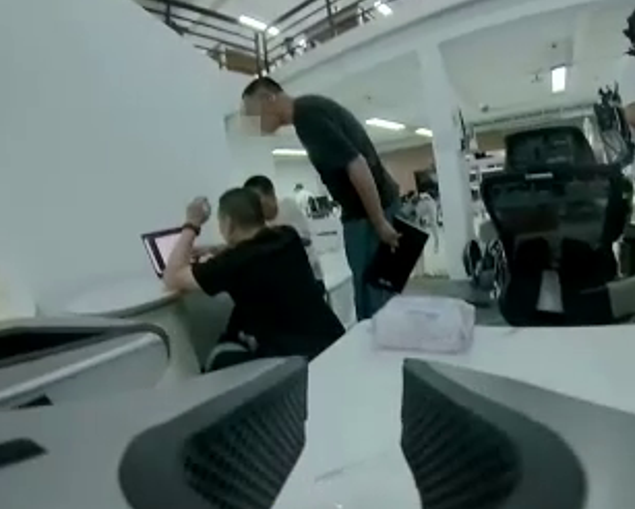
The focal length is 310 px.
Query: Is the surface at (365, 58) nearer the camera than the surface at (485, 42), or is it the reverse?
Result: The surface at (485, 42).
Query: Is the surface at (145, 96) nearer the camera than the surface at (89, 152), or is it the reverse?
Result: The surface at (89, 152).
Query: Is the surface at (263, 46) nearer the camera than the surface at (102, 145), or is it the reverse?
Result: The surface at (102, 145).
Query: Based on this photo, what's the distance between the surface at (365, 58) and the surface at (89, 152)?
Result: Approximately 2.74 m.
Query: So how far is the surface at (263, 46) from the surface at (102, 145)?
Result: Approximately 3.53 m.
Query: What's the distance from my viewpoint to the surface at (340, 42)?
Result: Approximately 2.91 m.
